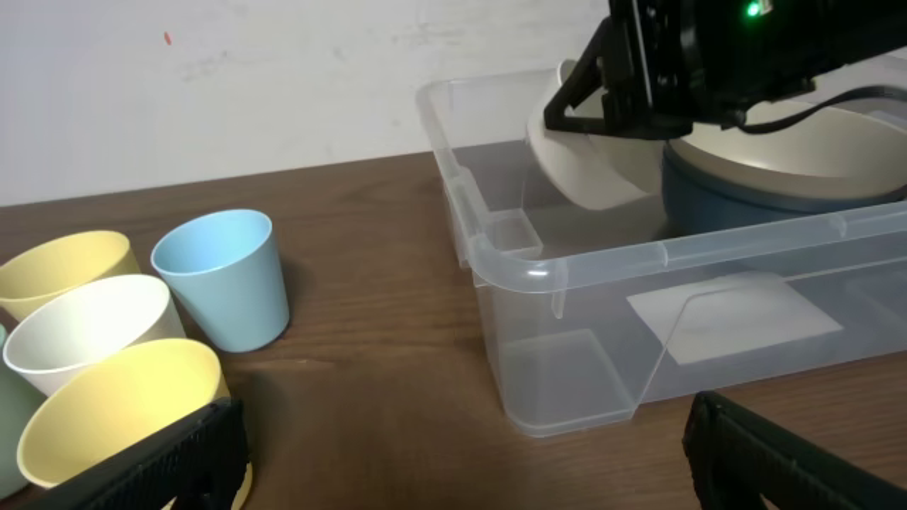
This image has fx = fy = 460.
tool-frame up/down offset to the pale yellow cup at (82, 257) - down by 7.0 cm
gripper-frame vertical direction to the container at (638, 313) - down
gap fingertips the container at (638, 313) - 14.2 cm
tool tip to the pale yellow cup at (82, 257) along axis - 21.7 cm
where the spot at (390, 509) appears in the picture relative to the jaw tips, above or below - below
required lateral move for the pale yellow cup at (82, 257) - left
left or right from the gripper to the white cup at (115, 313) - left
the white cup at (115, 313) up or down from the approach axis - down
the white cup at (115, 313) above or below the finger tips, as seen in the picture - above
